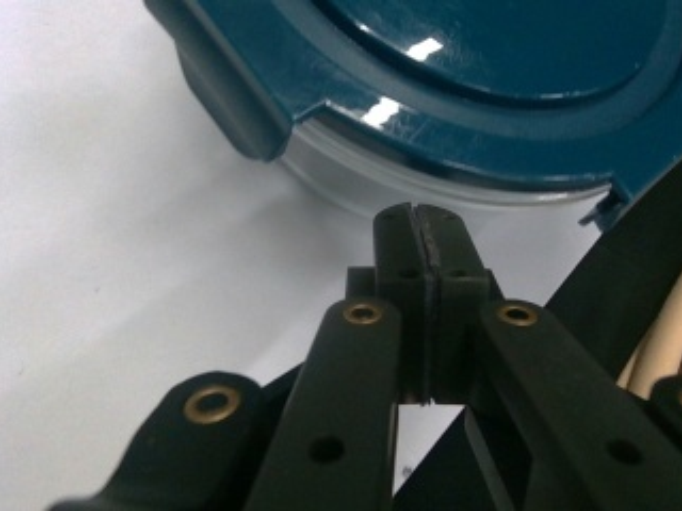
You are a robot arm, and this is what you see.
1. Less than 0.08 m from the camera: is that where the point at (670, 401) is?
yep
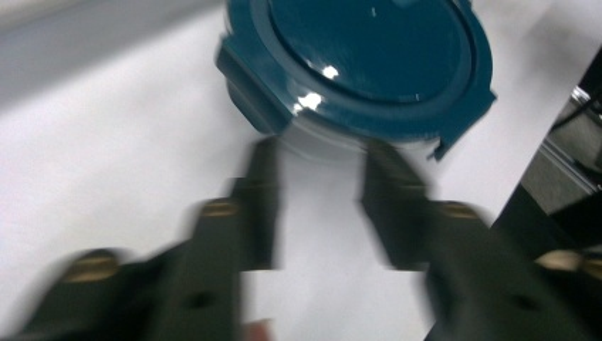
2. Less than 0.2 m from the camera: is that where the container at (358, 67) is?
yep
